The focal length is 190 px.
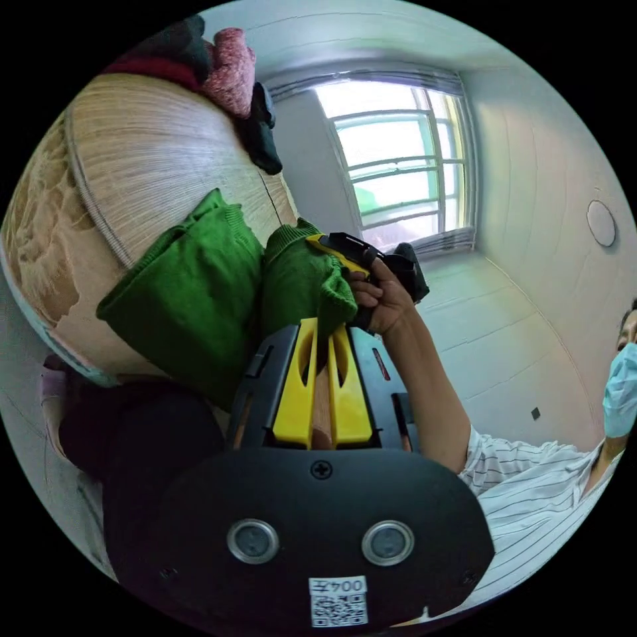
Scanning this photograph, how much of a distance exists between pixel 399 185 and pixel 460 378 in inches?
136.71

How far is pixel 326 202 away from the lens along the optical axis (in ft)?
9.526

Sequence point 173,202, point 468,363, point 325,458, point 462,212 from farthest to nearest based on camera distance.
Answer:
point 462,212
point 468,363
point 173,202
point 325,458

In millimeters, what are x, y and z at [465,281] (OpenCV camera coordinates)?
(2836, -871, 3014)

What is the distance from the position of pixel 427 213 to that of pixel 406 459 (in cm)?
453.2

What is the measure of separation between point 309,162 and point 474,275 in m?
3.761

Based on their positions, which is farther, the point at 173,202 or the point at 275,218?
the point at 275,218

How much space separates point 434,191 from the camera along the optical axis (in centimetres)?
279.9

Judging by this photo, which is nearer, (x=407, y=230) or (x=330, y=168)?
(x=330, y=168)

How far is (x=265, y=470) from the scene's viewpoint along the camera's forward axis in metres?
0.045

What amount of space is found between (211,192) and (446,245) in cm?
464.5

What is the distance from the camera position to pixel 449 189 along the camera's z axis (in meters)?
2.755

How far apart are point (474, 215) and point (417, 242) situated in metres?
1.698

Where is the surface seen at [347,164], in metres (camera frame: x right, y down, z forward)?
(0.415, -2.696, 2.439)

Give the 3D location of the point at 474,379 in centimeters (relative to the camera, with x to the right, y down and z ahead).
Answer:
(208.8, 74.7, 200.8)

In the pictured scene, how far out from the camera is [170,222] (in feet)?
0.778

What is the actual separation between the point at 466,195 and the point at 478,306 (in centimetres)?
253.9

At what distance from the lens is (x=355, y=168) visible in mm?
2540

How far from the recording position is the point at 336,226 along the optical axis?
327.5cm

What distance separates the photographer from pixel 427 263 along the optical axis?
3.672 metres

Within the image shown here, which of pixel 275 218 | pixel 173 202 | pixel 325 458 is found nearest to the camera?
pixel 325 458

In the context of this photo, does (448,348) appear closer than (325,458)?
No

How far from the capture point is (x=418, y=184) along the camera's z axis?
8.958 ft
